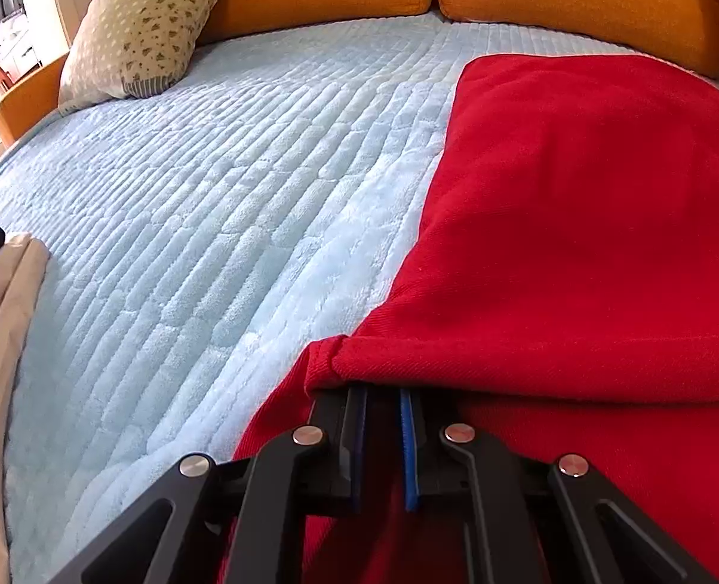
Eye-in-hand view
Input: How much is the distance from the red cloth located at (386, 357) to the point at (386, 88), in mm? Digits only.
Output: 308
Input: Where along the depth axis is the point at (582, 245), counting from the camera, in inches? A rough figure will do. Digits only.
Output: 4
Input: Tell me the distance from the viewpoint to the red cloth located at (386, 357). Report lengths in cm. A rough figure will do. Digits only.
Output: 9
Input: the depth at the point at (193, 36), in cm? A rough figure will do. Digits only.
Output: 47
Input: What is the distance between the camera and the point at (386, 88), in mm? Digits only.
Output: 315
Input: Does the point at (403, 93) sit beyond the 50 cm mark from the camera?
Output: no
